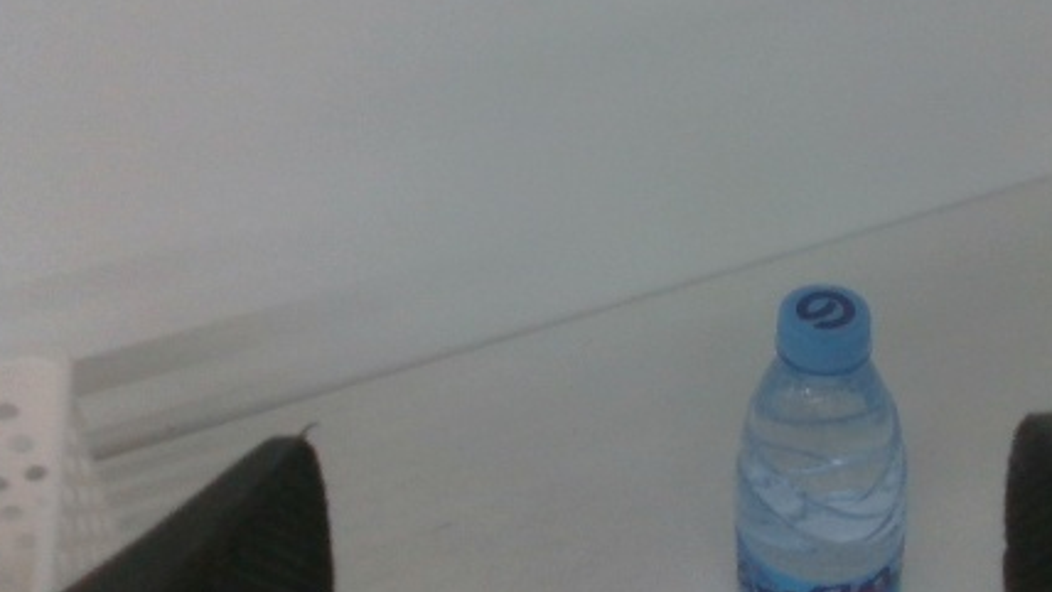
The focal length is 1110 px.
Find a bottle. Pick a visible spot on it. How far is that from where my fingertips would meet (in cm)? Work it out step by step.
Where the fingertips would meet: pixel (678, 493), depth ≈ 11.9 cm
Bottle: pixel (819, 465), depth ≈ 37.9 cm
Ahead = object depth − fingertip depth = 37.9 − 11.9 = 26.0 cm
Right of the fingertips ≈ 5.6 cm
Down from the fingertips ≈ 5.3 cm
Distance = √(ahead² + right² + down²) = √(26.0² + 5.6² + 5.3²) = 27.1 cm
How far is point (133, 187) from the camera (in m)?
0.512
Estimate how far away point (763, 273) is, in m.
0.662
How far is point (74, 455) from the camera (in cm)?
39.7
